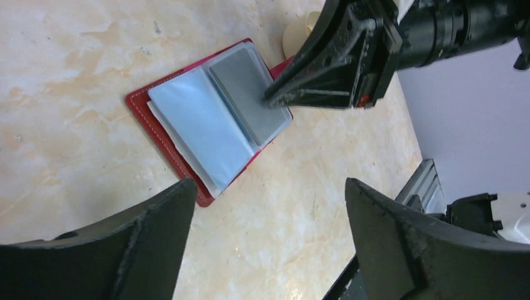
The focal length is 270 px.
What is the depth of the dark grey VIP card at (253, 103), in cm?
25.8
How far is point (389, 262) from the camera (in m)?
0.094
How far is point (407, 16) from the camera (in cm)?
19.8
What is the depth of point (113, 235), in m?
0.072
